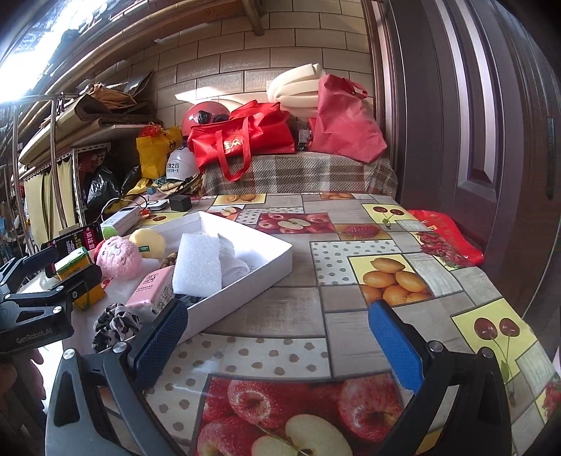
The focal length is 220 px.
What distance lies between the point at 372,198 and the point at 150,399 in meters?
0.66

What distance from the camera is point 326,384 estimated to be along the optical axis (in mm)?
146

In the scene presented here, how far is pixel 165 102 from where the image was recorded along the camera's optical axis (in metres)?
0.96

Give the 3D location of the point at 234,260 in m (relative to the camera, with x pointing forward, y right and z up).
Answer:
(0.271, -0.055, -0.028)

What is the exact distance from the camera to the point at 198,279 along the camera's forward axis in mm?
208

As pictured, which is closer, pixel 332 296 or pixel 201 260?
pixel 201 260

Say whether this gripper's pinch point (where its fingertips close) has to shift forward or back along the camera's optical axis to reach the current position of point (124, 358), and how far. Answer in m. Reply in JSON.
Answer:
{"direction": "back", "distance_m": 0.073}

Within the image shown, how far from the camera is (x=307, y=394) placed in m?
0.14

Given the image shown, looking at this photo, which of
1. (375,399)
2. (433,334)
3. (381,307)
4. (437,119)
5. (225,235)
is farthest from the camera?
(437,119)

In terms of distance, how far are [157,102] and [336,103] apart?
3.386 feet

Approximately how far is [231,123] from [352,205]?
53.8 cm

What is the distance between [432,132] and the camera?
59.0 cm

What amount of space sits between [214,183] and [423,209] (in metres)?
0.84

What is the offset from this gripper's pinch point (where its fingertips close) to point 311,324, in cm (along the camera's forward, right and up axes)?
(8.3, 3.4, -5.5)

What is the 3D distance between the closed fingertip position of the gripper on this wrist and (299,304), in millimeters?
124

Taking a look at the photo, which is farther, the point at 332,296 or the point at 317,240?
the point at 317,240

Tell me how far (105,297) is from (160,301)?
0.13m

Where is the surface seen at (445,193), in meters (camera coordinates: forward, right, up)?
(0.635, 0.641, 0.171)

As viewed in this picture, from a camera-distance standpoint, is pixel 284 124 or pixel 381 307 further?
pixel 284 124

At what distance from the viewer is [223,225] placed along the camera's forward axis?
1.234 ft

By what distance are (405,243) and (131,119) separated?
1.19 metres

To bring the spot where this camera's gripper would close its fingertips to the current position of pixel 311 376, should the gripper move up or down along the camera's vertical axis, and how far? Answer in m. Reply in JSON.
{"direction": "down", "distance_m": 0.081}

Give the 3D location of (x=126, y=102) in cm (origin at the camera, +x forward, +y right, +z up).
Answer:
(75.9, -79.7, 71.1)

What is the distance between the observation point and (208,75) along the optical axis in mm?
892

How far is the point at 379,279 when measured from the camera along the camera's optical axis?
0.28m

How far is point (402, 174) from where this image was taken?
2.263 ft

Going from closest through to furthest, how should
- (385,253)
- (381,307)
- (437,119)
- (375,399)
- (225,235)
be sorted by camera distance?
(381,307) → (375,399) → (385,253) → (225,235) → (437,119)
